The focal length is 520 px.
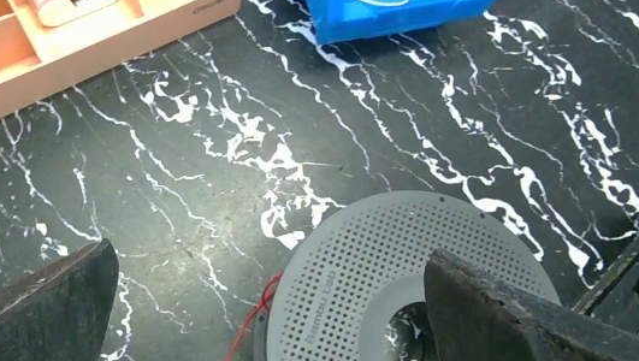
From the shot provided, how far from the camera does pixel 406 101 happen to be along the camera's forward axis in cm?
44.9

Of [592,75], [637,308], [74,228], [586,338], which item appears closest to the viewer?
[586,338]

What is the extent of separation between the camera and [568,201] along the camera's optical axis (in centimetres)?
45.8

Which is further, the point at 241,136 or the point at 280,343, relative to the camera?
the point at 241,136

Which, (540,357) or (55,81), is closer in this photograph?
(540,357)

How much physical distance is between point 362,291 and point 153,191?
16.9cm

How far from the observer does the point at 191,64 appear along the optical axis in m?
0.412

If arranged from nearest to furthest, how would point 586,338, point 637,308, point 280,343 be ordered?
point 586,338 < point 280,343 < point 637,308

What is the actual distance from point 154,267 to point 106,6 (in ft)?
0.648

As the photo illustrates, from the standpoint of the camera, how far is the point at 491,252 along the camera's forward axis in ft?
1.152

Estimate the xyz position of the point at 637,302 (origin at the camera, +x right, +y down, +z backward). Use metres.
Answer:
(0.262, 0.101, -0.448)

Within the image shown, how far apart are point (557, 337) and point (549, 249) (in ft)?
1.275

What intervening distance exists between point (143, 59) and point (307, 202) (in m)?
0.171

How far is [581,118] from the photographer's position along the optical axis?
19.20 inches

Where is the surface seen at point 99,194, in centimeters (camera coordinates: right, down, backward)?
(-16.0, 1.0, -36.4)

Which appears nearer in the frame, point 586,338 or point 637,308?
point 586,338

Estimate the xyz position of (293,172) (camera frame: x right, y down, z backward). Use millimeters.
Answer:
(-21, -6, -405)

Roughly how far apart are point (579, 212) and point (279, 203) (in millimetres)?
258

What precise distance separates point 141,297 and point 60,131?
0.450 feet

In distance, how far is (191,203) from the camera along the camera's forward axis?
0.379 meters

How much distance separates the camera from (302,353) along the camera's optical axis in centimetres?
30.2

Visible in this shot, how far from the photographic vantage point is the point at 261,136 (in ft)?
1.339

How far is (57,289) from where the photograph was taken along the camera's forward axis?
10.5 cm
